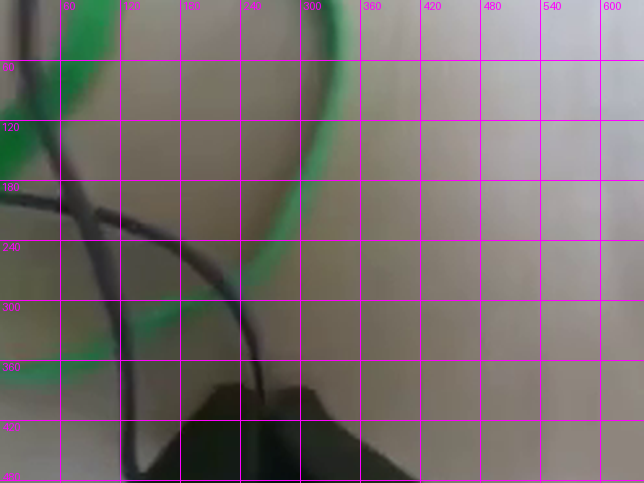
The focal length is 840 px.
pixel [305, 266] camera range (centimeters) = 10.0
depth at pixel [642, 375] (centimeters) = 10.3
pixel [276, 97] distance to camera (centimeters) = 9.7
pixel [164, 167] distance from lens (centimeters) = 9.8
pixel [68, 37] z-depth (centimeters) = 9.5
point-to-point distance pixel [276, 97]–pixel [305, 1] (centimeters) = 1.1
